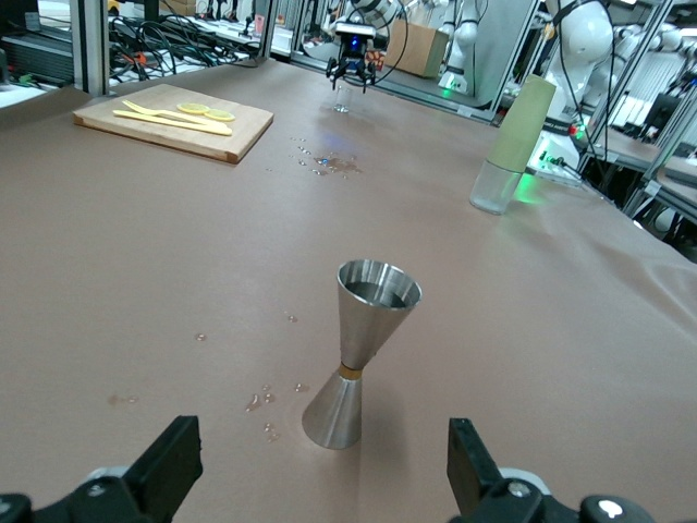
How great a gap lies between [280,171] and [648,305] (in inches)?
22.89

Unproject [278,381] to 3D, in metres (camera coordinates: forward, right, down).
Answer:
(0.304, -0.054, 0.084)

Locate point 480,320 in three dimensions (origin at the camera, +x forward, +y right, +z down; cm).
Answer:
(44.7, 13.6, 5.8)

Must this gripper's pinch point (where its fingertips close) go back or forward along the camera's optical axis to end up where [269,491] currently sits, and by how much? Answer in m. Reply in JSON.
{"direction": "forward", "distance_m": 0.069}

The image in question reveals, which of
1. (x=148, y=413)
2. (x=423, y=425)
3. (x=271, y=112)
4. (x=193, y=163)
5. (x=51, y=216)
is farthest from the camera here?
(x=271, y=112)

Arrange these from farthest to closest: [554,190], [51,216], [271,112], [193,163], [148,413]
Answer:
[554,190] → [271,112] → [193,163] → [51,216] → [148,413]

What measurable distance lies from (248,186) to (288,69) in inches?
51.73

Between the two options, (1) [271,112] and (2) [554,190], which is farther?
(2) [554,190]

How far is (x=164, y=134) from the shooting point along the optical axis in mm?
626

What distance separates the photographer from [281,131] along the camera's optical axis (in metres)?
0.870

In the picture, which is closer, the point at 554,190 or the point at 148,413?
the point at 148,413

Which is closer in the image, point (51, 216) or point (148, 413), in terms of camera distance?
point (148, 413)

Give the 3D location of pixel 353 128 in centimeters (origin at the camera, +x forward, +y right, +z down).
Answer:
(108.2, 0.2, -35.4)

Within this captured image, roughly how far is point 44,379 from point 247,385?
0.401 feet

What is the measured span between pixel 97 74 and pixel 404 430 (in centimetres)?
75.4

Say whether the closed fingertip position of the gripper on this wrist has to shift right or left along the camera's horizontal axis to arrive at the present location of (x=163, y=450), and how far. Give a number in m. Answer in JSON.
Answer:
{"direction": "left", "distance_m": 0.046}

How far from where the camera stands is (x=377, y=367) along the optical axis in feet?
1.126

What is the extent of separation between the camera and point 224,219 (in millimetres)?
486

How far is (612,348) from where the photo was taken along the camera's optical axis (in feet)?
1.543

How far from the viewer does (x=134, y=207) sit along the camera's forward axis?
45.7 cm

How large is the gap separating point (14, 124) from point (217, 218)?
0.329m

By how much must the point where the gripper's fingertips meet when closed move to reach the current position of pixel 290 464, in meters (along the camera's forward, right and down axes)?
(0.087, -0.027, 0.057)

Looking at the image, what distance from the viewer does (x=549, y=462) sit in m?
0.305

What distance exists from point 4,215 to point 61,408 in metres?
0.243

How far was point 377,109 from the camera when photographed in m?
1.412

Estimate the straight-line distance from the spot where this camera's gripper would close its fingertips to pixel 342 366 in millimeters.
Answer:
91

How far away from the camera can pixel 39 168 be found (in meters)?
0.473
